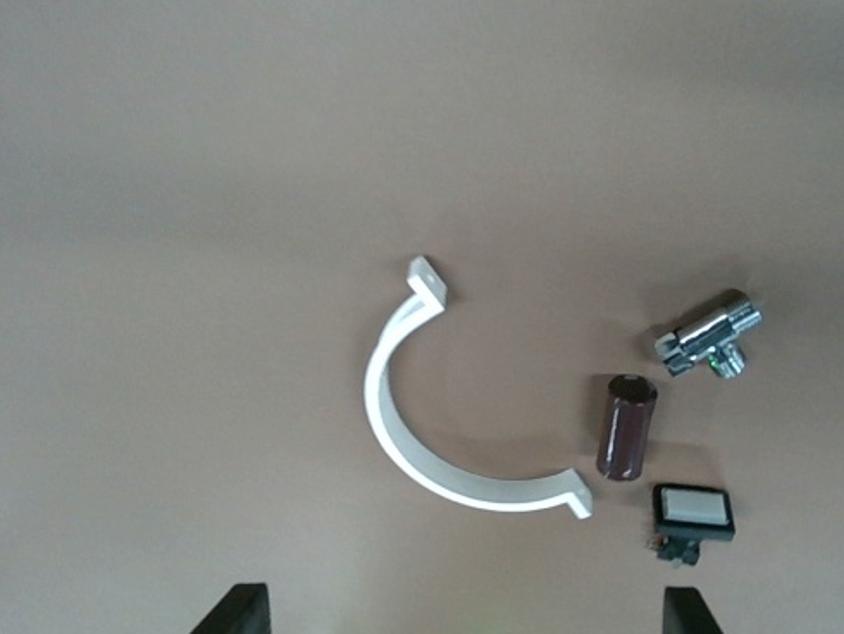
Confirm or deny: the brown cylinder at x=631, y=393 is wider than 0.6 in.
yes
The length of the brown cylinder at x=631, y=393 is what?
6.5 cm
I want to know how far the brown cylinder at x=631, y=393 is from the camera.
39.0 cm
